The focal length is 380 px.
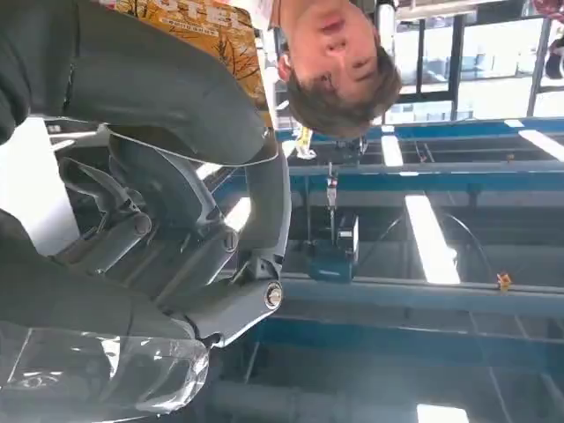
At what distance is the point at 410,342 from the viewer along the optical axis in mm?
1881

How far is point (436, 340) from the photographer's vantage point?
1850mm

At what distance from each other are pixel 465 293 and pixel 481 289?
77 millimetres

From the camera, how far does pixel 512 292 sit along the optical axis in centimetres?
186.9

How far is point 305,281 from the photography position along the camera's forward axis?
2155 millimetres

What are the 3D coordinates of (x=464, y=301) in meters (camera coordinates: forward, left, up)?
(1.921, -0.889, -0.443)

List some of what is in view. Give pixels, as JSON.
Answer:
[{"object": "orange card", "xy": [211, 32]}]

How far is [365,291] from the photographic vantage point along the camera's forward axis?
6.763ft

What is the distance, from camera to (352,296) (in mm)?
2095

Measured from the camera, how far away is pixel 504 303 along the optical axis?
1.872 meters

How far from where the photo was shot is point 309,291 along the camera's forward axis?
2.162 m

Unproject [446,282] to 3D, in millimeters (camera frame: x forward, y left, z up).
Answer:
(1982, -825, -359)
